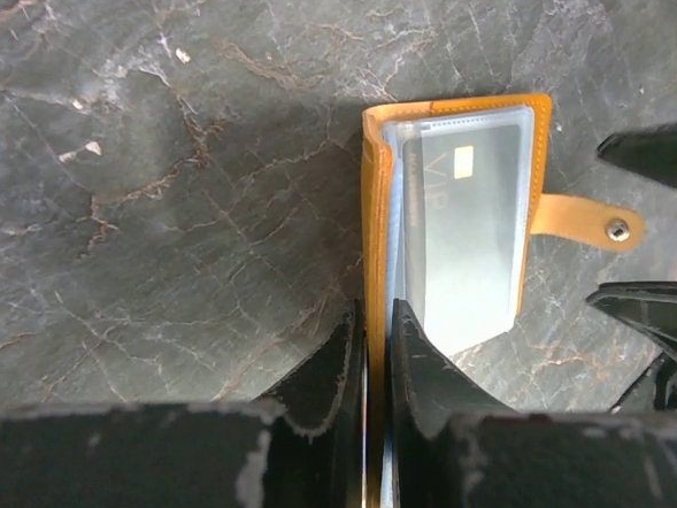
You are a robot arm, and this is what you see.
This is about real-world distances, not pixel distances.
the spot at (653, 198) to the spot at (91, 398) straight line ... 0.307 m.
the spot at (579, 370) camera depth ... 0.296 m.
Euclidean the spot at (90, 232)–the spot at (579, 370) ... 0.281 m.
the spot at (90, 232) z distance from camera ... 0.129 m.
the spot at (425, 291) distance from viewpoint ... 0.186 m.
